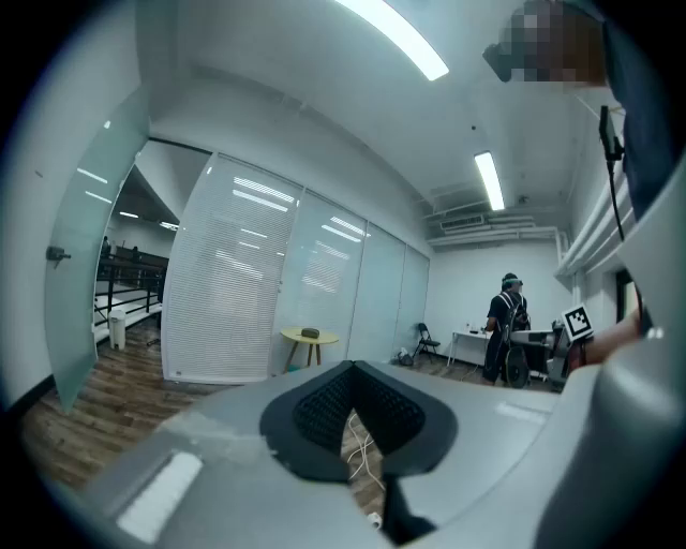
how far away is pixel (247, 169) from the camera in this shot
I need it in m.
1.510 meters.

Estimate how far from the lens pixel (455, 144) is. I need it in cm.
170.3 centimeters.

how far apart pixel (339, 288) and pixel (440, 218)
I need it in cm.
308.4 centimeters.

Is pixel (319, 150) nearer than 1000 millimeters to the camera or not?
No.

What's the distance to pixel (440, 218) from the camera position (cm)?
349.8 centimeters.

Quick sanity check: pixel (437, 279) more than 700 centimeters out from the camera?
No.

